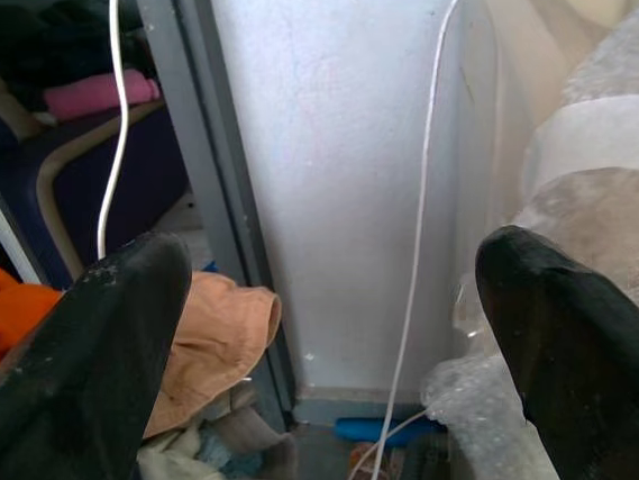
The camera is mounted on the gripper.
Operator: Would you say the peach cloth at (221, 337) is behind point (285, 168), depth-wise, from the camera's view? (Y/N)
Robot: N
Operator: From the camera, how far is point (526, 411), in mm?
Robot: I'd estimate 86mm.
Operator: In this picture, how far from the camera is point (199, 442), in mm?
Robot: Roughly 304mm.
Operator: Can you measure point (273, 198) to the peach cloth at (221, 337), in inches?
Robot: 16.8in
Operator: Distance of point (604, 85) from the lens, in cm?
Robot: Approximately 16.8cm.
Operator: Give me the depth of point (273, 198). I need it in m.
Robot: That's 0.757m.
